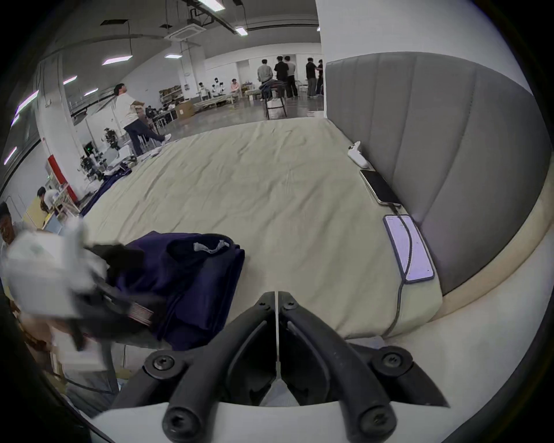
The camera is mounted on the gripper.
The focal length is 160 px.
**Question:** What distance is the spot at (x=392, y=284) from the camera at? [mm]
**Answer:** 227 millimetres

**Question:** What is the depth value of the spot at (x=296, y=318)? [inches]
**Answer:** 2.9 inches

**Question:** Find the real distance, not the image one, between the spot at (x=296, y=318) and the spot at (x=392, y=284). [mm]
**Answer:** 254 millimetres

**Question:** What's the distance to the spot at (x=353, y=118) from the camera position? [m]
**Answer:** 0.528 metres

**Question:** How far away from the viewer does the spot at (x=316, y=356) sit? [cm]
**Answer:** 5.1 centimetres

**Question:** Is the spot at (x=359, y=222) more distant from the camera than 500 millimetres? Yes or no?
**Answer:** no

